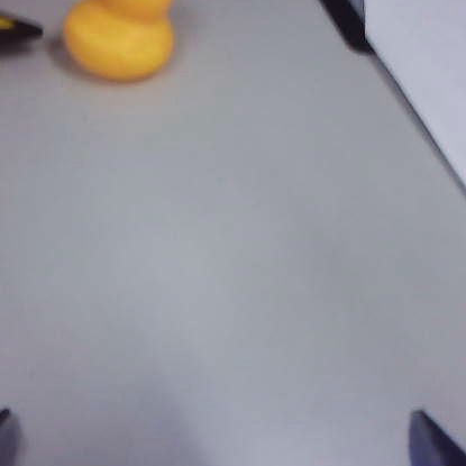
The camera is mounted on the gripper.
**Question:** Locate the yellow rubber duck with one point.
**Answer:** (x=119, y=20)

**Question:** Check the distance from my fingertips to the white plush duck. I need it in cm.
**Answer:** not visible

